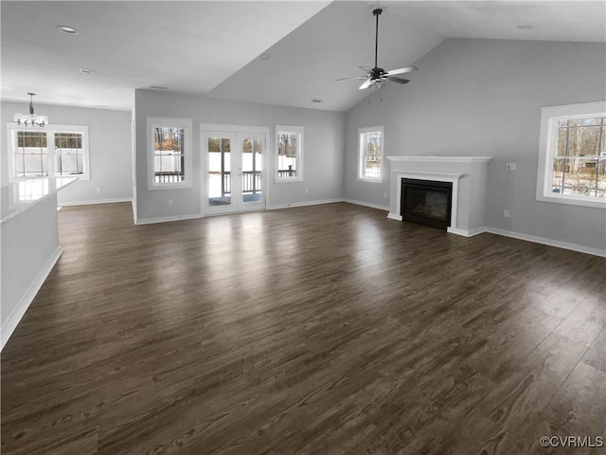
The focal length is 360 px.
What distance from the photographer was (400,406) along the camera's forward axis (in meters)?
2.06

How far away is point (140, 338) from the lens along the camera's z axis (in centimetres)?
279

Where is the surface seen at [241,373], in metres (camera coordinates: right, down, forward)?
(-0.40, 0.96, 2.35)

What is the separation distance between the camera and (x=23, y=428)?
6.04 feet

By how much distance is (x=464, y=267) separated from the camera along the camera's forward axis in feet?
15.0

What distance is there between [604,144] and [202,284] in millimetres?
5939

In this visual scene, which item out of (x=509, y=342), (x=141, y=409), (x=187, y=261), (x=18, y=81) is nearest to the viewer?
(x=141, y=409)

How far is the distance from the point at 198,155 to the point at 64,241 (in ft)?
10.4

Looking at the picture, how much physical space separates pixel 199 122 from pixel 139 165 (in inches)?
62.0

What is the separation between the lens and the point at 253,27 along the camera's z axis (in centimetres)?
390

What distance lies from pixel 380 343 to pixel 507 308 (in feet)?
4.83

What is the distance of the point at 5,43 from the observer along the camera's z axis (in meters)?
4.16

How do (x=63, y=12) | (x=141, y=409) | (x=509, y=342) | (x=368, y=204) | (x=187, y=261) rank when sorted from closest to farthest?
(x=141, y=409)
(x=509, y=342)
(x=63, y=12)
(x=187, y=261)
(x=368, y=204)

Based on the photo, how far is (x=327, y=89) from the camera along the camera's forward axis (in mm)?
8344

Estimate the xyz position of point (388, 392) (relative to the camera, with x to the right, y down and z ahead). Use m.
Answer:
(0.52, 1.00, 2.17)

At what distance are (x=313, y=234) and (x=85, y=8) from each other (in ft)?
14.2

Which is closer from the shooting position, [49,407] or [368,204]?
[49,407]

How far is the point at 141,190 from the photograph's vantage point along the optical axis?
732 centimetres

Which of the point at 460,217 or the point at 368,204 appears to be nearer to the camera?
the point at 460,217

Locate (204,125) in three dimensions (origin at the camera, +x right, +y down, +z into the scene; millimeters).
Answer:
(-2187, -2250, 7898)

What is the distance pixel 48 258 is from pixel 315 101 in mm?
6738

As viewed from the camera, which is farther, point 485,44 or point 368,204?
point 368,204

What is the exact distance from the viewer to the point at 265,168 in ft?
29.6
